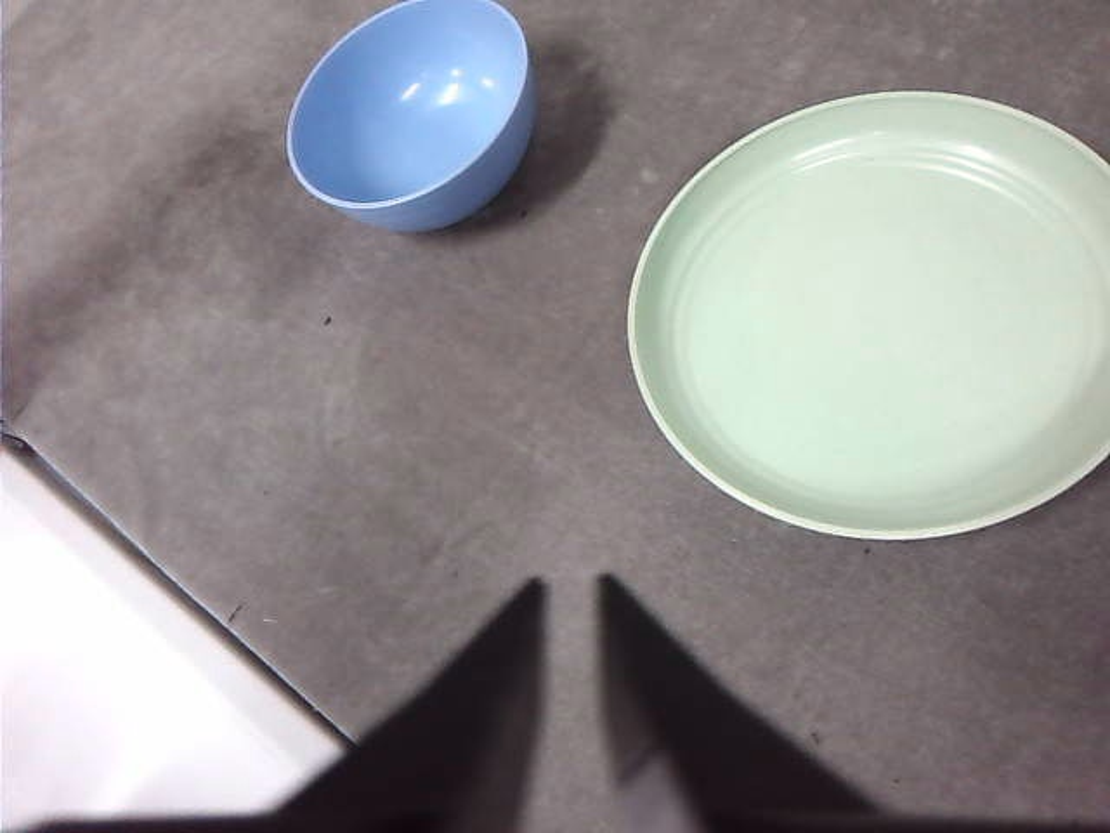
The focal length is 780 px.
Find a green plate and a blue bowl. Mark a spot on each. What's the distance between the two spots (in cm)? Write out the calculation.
Green plate: pixel (869, 308), depth ≈ 33.3 cm
Blue bowl: pixel (413, 113), depth ≈ 45.2 cm
Gap across the image ≈ 25.2 cm
Depth gap = 45.2 - 33.3 = 11.9 cm
Straight-line distance = √(gap across the image² + depth gap²) = √(25.2² + 11.9²) = 27.9 cm
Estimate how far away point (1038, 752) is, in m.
0.262
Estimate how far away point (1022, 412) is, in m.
0.298
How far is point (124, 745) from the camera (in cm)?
36.6
